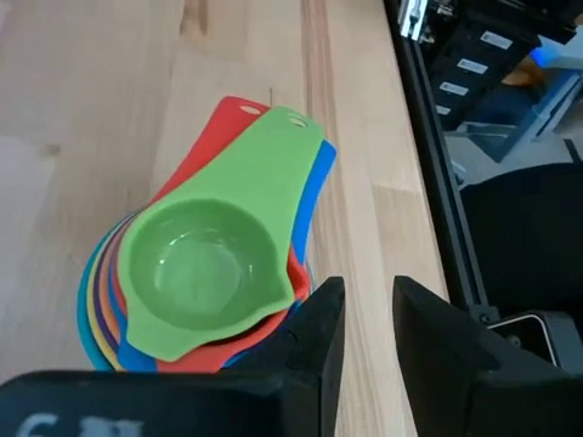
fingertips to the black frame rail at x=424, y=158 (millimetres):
238
